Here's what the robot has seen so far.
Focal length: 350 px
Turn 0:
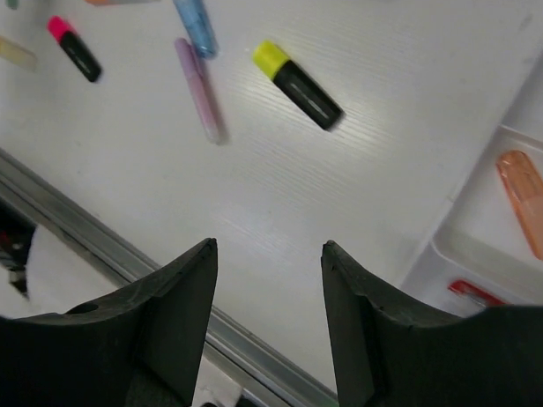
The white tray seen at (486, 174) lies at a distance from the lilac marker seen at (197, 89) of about 29cm.
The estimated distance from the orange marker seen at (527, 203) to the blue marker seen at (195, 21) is 35cm.
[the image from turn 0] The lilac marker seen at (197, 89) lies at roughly 37cm from the camera.
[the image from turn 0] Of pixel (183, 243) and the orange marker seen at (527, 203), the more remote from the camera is pixel (183, 243).
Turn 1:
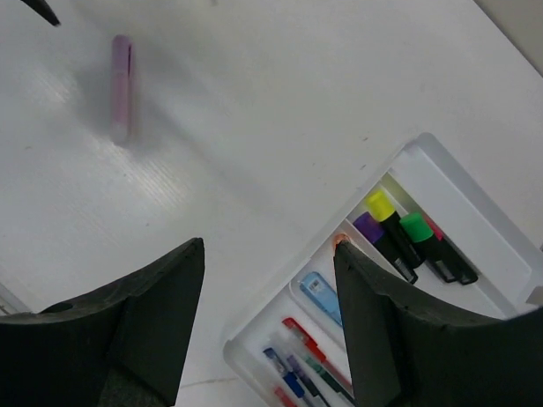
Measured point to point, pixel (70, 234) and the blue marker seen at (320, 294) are 27cm apart.
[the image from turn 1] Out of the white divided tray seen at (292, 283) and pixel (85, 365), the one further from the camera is the white divided tray seen at (292, 283).
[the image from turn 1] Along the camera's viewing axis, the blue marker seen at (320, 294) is 39cm out.
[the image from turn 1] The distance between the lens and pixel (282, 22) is 44cm.
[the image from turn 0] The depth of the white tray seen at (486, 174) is 27cm.
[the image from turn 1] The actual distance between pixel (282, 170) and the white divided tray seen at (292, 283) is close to 13cm.
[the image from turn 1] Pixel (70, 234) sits 36cm from the camera.
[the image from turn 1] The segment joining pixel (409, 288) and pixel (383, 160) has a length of 38cm.
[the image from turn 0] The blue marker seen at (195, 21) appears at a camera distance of 37cm.
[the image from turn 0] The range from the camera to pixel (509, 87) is 26cm.
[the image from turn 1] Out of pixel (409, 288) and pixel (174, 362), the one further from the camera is pixel (174, 362).
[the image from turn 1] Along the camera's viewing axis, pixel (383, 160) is 44cm out.
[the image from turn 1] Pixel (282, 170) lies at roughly 42cm from the camera.
